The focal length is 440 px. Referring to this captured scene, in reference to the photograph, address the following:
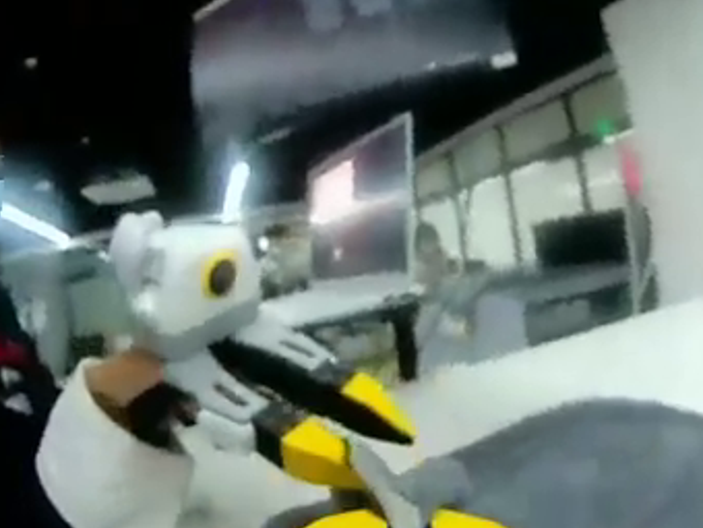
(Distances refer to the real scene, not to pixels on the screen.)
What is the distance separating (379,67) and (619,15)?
2838 mm

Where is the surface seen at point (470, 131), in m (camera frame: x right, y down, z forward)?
(1.369, -1.592, 4.905)

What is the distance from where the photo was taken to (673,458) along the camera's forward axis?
0.22 metres

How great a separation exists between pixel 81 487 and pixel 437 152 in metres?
5.58

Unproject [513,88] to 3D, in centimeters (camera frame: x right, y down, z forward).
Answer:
(161.5, -185.7, 405.8)

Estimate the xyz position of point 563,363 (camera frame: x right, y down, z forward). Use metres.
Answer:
(0.298, 0.137, 0.557)

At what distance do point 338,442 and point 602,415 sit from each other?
26.5 centimetres

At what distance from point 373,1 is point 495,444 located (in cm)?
65.3

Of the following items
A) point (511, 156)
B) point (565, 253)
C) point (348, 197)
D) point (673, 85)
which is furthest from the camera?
point (511, 156)

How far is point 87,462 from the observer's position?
0.22 meters

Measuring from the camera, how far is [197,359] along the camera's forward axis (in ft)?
0.78

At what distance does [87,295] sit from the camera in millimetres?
4054

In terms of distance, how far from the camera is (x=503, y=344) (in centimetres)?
229.0

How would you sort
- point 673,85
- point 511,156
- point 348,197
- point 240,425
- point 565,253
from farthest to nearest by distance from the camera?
1. point 511,156
2. point 565,253
3. point 673,85
4. point 348,197
5. point 240,425

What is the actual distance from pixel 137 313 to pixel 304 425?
11.5 cm

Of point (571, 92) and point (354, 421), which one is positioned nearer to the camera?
point (354, 421)

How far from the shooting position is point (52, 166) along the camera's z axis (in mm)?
3317

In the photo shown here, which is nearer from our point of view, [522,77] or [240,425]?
[240,425]

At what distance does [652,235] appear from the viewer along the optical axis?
2382mm

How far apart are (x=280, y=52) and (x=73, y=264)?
4376 mm

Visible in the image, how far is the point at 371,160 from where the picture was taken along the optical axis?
67.7cm

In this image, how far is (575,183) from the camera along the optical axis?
12.139 feet

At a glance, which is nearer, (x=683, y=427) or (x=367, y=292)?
(x=683, y=427)
